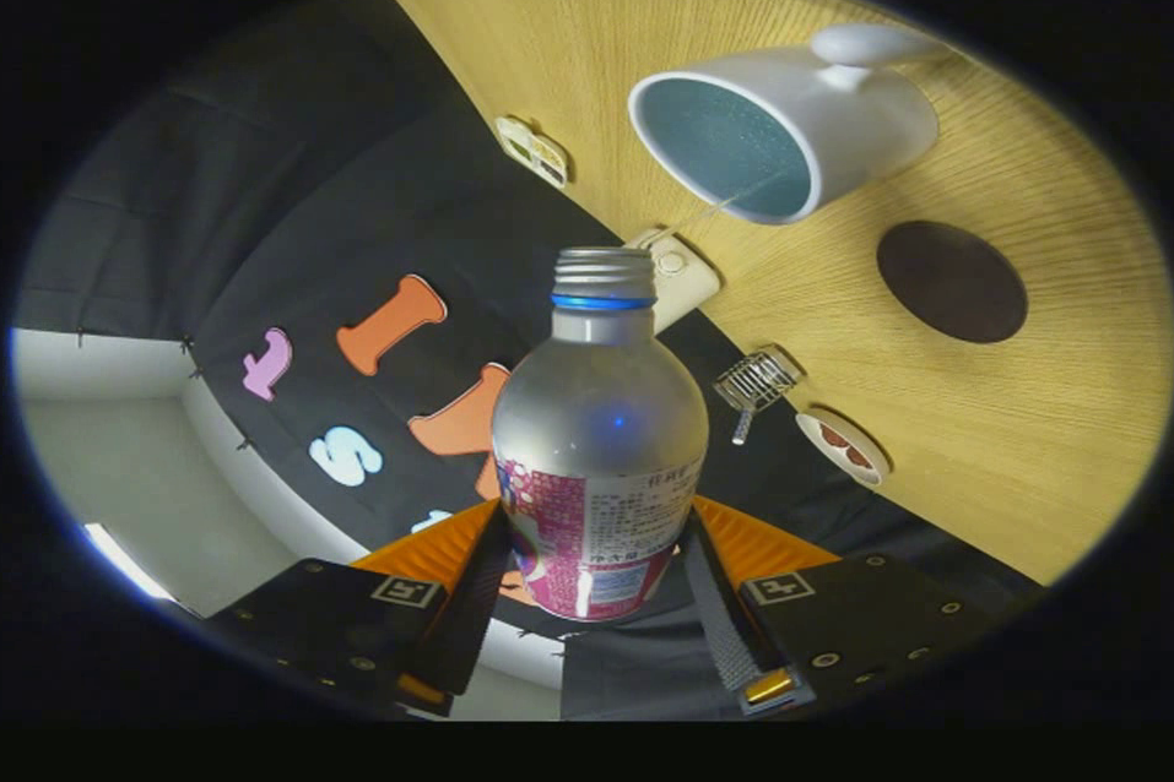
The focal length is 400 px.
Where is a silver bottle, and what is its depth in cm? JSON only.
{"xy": [601, 412], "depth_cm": 9.5}
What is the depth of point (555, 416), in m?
0.097
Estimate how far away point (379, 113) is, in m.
0.614
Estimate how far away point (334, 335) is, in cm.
79.5
